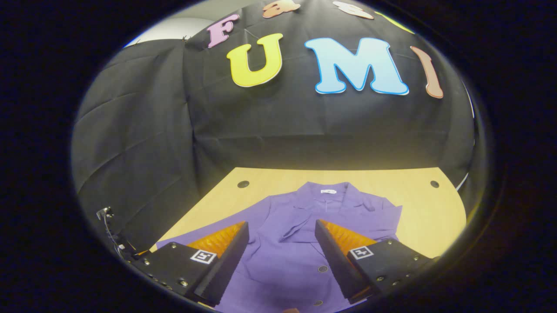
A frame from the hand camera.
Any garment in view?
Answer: yes
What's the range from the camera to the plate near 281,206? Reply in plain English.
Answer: I'd need a view that shows the plate, and this one doesn't.
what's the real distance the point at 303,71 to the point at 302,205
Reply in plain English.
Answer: The real-world distance between the point at 303,71 and the point at 302,205 is approximately 521 mm.
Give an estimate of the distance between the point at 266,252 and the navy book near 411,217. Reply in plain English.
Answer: No navy book in view, so I can't say.
